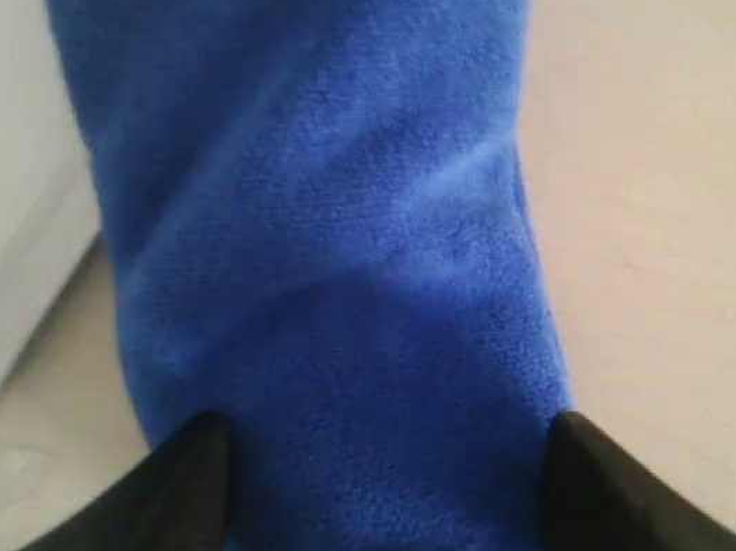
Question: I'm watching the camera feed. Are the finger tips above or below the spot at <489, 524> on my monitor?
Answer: above

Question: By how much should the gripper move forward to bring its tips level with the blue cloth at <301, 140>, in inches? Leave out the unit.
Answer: 0.6

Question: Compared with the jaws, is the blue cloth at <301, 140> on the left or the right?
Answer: left

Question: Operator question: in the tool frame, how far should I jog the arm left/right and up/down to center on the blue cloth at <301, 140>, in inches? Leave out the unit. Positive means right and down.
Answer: (-0.6, -2.1)

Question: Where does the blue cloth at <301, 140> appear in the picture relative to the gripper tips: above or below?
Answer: above

